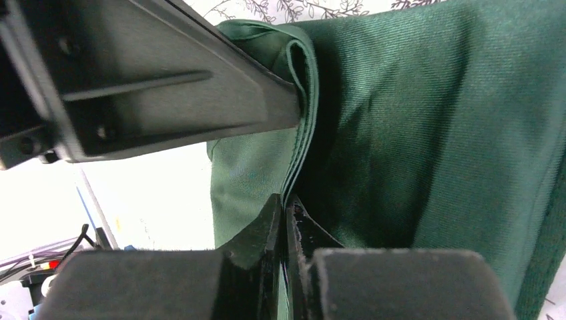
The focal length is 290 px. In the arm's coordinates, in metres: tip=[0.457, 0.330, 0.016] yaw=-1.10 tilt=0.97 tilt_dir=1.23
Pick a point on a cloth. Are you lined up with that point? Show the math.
Cloth: pixel (417, 160)
Going straight down, the gripper lands at: (293, 195)
Offset right in the picture: about 0.062 m
Offset up in the picture: about 0.029 m
Picture right, in the arm's axes = (cos(yaw), sin(yaw)) = (cos(-1.10), sin(-1.10)) = (0.454, -0.891)
Picture up, in the arm's axes = (-sin(yaw), cos(yaw)) = (0.891, 0.454)
Move = offset right * picture right + offset up * picture up = 0.062 * (0.454, -0.891) + 0.029 * (0.891, 0.454) = (0.054, -0.042) m
New position = tip + move = (0.457, 0.330) + (0.054, -0.042) = (0.511, 0.288) m
Length of the move = sqrt(0.054^2 + (-0.042)^2) = 0.068 m
Lined up (within 0.02 m)? 0.068 >= 0.02, so no
